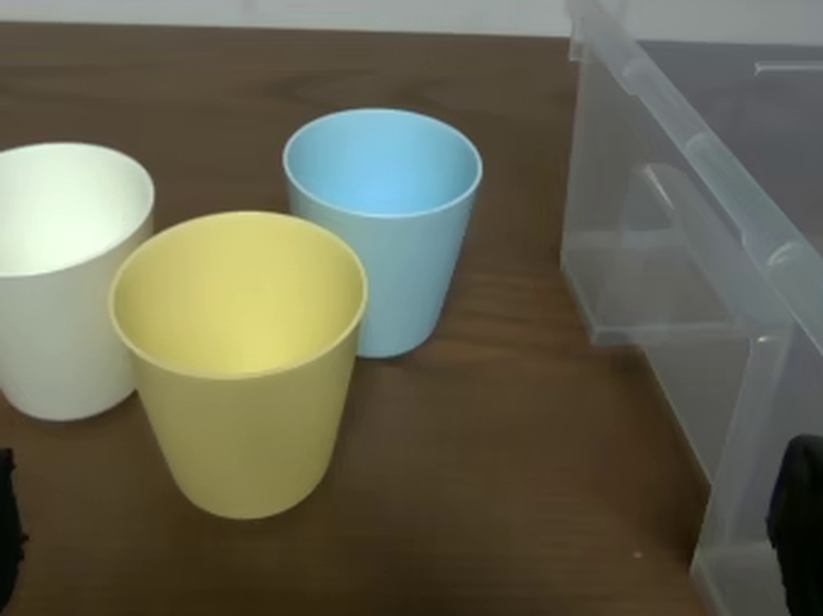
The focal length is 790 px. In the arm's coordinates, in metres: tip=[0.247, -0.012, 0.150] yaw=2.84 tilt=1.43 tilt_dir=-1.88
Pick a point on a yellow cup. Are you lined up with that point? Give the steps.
Yellow cup: at (237, 295)
Where the gripper would land if it went straight down: below the picture
Error right in the picture ≈ -0.042 m
Error up in the picture ≈ 0.153 m
Picture right, in the arm's axes = (cos(yaw), sin(yaw)) = (cos(2.84), sin(2.84)) = (-0.955, 0.297)
Picture up, in the arm's axes = (-sin(yaw), cos(yaw)) = (-0.297, -0.955)
Move = error right * picture right + error up * picture up = -0.042 * (-0.955, 0.297) + 0.153 * (-0.297, -0.955) = (-0.005, -0.159) m
Target = tip + move = (0.247, -0.012) + (-0.005, -0.159) = (0.242, -0.171) m
Length of the move = sqrt((-0.005)^2 + (-0.159)^2) = 0.159 m
Lined up (within 0.02 m)? 0.159 >= 0.02, so no
